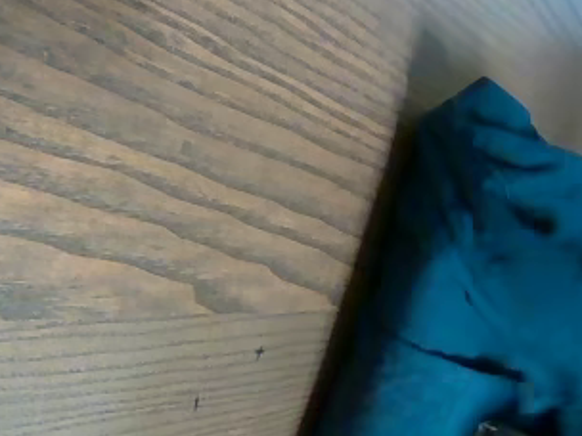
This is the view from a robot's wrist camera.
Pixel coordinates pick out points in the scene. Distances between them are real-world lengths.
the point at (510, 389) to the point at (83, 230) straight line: 9 in
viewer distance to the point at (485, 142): 12 in
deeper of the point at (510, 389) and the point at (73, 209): the point at (510, 389)
